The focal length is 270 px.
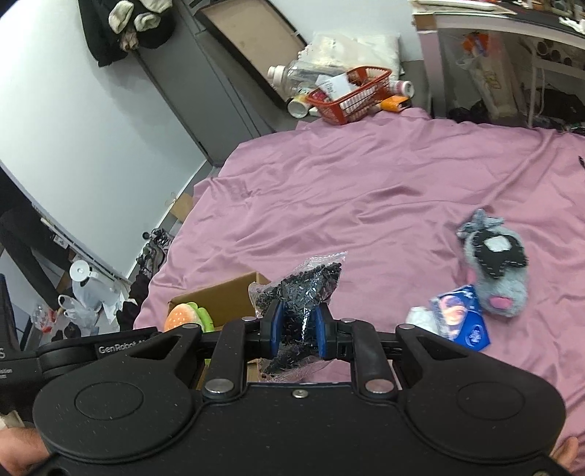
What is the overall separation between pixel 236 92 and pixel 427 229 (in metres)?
1.182

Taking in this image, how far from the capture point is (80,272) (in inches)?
41.35

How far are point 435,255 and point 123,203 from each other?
1.449 metres

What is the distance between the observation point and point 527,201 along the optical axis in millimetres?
292

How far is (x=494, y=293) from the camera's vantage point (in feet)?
0.693

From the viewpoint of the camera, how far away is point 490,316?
24.1cm

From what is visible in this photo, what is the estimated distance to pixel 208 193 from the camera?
592mm

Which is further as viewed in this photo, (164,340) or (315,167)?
(315,167)

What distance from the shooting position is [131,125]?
46.05 inches

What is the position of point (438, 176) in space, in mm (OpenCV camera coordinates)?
(214, -102, 377)

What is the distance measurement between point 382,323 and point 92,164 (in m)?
1.424

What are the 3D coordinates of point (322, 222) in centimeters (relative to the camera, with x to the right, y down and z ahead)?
(3.4, -3.0, 41.2)

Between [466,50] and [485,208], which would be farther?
[466,50]

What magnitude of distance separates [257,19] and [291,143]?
0.563 metres

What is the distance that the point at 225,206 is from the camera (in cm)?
55.0

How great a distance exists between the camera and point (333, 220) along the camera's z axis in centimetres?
40.9

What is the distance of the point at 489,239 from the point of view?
22.3 cm

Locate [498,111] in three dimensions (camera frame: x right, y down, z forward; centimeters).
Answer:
(60.0, -39.2, 59.3)

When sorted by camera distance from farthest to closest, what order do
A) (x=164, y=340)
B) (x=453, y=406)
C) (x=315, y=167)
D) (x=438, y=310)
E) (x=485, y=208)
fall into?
1. (x=315, y=167)
2. (x=485, y=208)
3. (x=438, y=310)
4. (x=164, y=340)
5. (x=453, y=406)

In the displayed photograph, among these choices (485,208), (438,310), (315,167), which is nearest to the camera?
(438,310)

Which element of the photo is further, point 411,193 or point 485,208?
point 411,193

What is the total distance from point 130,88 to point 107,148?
361 millimetres

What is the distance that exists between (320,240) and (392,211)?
11.4 centimetres
